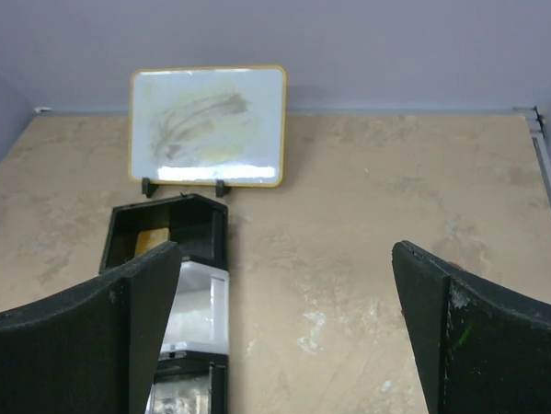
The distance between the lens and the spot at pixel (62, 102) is 90.3 cm.
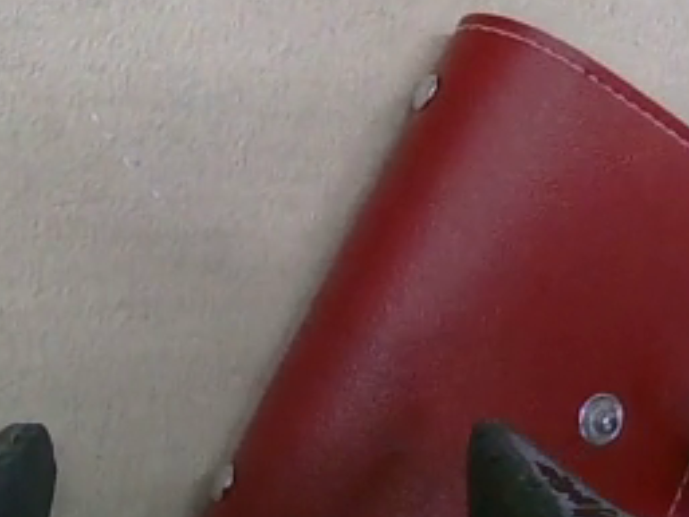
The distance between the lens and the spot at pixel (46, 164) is 15.5 cm.
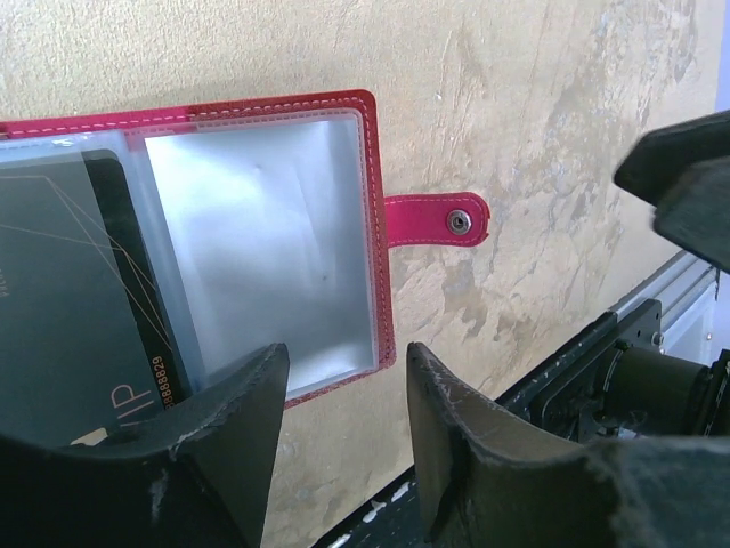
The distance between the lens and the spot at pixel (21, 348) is 10.5 cm.
